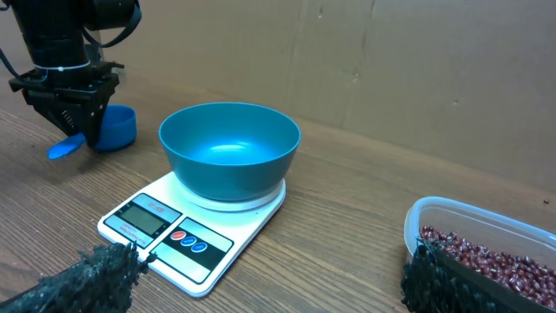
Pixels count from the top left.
1. How far off is the white scale from whoever took this picture? No need to be exact. Reply in plain English.
Along the camera's viewing axis, the white scale is 30 cm out.
2. What would you say the width of the blue bowl located at [230, 140] is? No need to be exact. Reply in plain English.
Width-wise, the blue bowl located at [230, 140] comes in at 13 cm.
3. What's farther from the viewpoint: the blue bowl located at [230, 140] or the display? Reply in plain English.
In this photo, of the blue bowl located at [230, 140] and the display, the more distant one is the blue bowl.
